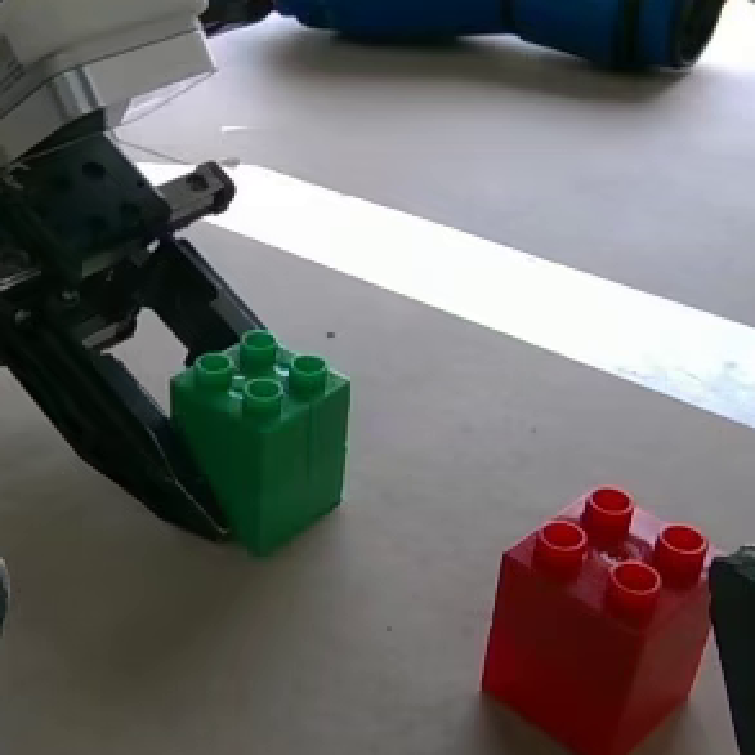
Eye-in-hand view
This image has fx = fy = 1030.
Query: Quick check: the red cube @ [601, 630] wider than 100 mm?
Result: nope
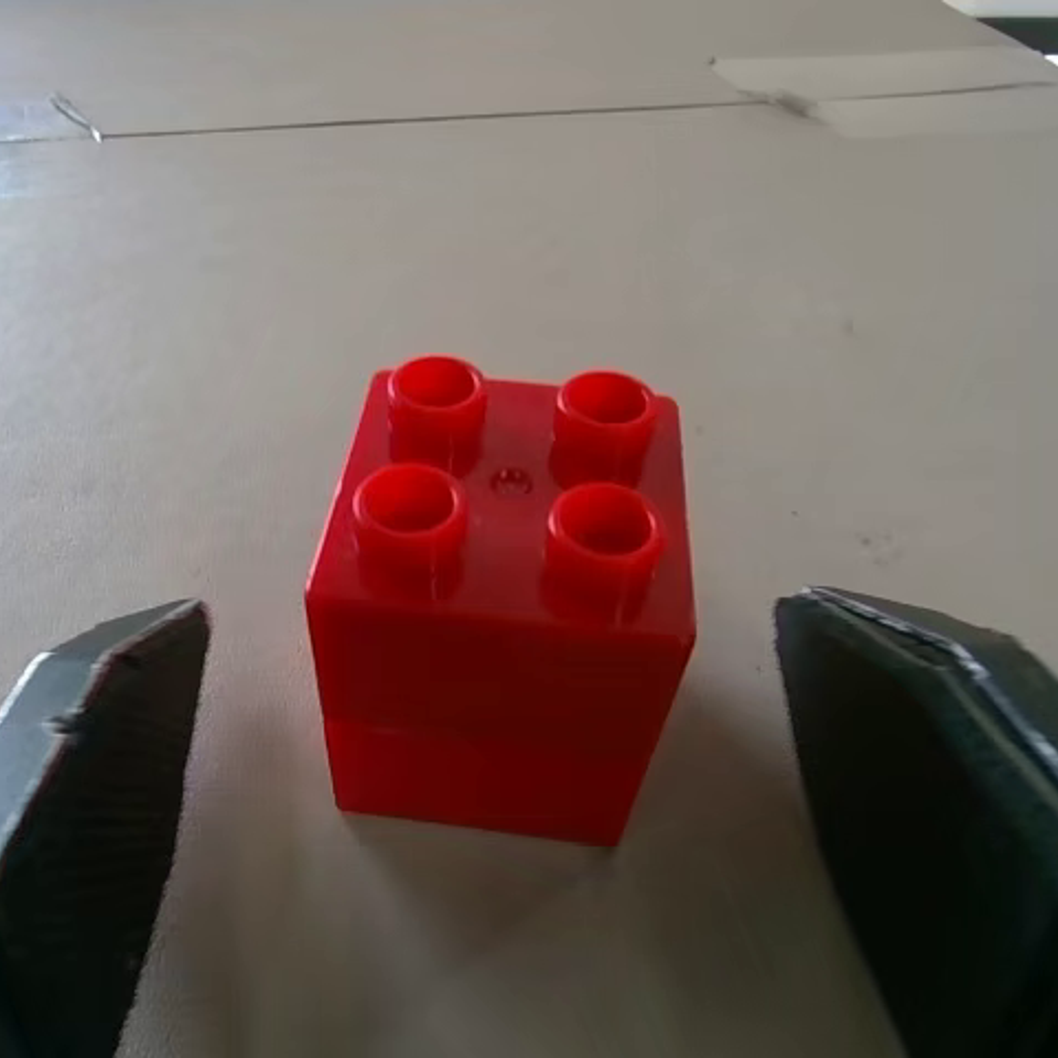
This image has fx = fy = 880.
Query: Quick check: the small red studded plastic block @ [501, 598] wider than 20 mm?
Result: yep
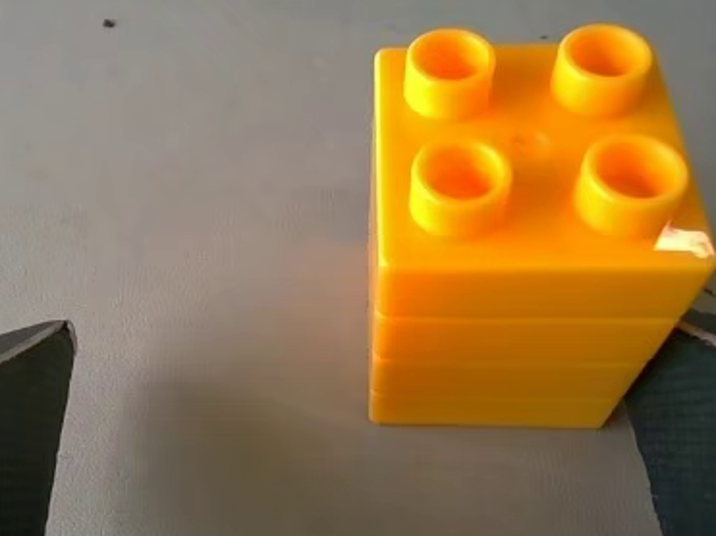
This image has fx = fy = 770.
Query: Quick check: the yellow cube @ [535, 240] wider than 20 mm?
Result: yep
